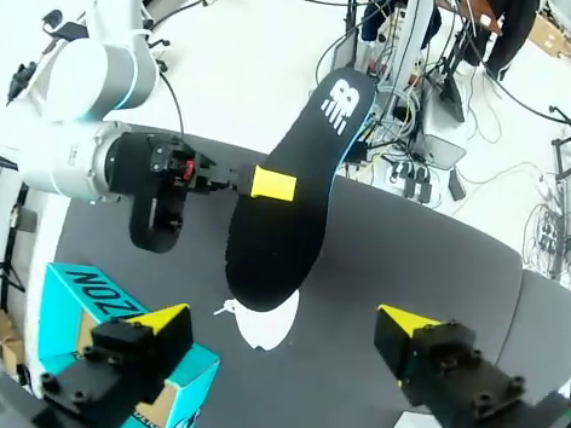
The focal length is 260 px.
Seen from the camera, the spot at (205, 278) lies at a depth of 46.5 centimetres.
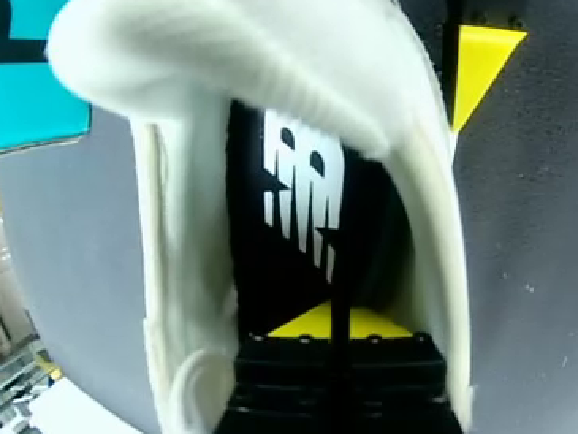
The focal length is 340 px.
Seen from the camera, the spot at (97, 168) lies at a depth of 20.6 centimetres.
